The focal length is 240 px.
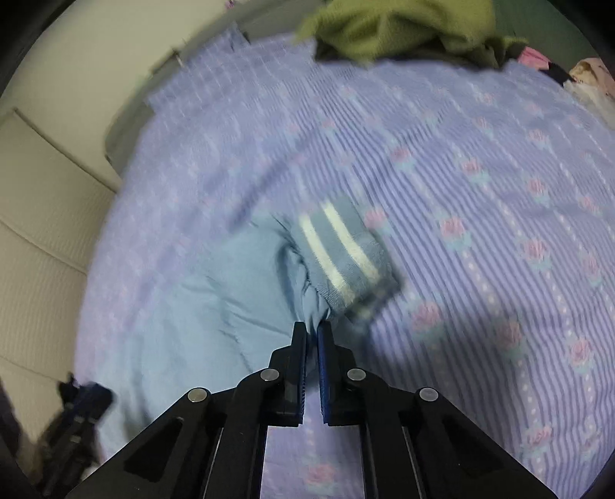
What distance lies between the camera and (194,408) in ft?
0.19

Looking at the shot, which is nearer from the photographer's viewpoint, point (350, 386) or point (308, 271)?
point (350, 386)

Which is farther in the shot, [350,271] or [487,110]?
[487,110]

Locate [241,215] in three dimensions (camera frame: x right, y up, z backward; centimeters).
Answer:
(-7.9, 5.5, -25.8)

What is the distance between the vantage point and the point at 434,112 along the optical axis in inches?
7.66

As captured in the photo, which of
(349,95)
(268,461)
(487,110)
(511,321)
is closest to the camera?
(511,321)

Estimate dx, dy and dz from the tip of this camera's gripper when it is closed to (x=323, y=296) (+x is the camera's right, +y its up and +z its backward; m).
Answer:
(0.006, 0.018, -0.008)

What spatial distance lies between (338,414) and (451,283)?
11.8 centimetres

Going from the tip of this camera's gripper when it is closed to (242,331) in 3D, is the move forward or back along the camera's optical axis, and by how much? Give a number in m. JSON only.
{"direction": "forward", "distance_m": 0.057}

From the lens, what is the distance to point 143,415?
0.20m

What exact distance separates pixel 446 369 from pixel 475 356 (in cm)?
2.1

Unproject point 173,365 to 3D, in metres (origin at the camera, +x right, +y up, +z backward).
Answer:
(-0.151, -0.111, -0.210)

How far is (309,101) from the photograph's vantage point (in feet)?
1.02

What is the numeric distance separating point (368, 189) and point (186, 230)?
25.9cm

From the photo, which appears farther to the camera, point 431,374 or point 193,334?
point 193,334

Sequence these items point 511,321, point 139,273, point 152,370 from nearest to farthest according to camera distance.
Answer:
1. point 511,321
2. point 152,370
3. point 139,273

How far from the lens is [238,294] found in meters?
0.19

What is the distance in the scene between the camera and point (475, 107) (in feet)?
0.57

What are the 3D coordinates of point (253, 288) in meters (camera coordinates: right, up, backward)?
(-0.045, -0.019, -0.180)

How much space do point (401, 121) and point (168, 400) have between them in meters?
0.40

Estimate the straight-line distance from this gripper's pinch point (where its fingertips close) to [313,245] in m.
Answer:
0.05

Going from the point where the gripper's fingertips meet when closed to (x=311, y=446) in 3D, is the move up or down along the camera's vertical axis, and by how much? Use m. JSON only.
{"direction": "down", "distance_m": 0.095}

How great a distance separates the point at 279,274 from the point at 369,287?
65mm

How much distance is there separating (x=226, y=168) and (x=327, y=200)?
0.20 meters

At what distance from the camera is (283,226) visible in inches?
7.50

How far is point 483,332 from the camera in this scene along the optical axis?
0.379ft

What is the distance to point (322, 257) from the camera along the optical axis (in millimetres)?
145
